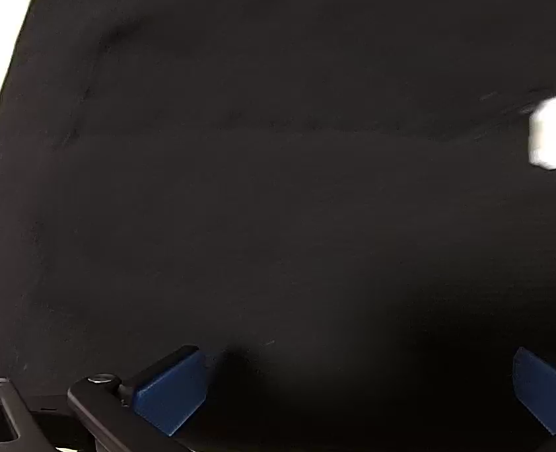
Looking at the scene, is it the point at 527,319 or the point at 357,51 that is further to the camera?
the point at 357,51

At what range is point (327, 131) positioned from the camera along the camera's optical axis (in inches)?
7.97

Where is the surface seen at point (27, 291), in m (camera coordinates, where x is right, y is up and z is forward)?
(-0.117, -0.029, 0.204)

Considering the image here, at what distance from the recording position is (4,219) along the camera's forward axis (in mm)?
221

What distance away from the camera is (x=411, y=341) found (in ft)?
0.519

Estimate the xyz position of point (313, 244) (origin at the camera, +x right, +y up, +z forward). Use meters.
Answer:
(0.013, -0.007, 0.179)

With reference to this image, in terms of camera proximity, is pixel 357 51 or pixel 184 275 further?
pixel 357 51

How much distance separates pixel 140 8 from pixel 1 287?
0.553ft

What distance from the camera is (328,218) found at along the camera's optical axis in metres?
0.181

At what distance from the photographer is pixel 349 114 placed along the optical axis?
0.696 feet

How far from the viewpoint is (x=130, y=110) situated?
230mm

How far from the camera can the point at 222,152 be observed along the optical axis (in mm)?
206

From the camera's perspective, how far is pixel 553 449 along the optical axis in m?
0.065

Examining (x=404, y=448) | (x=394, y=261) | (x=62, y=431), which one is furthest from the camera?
(x=394, y=261)

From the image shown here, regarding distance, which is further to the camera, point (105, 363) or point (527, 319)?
point (105, 363)

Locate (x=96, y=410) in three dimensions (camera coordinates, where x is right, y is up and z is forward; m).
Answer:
(-0.038, -0.036, 0.089)

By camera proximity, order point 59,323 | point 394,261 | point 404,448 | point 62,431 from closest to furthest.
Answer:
1. point 62,431
2. point 404,448
3. point 394,261
4. point 59,323

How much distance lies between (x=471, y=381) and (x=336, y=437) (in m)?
0.049

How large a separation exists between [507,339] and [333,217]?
7.7cm

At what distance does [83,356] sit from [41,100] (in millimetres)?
146

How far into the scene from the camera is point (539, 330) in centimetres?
14.7

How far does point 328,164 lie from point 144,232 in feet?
0.263

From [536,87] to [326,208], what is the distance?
0.126 metres
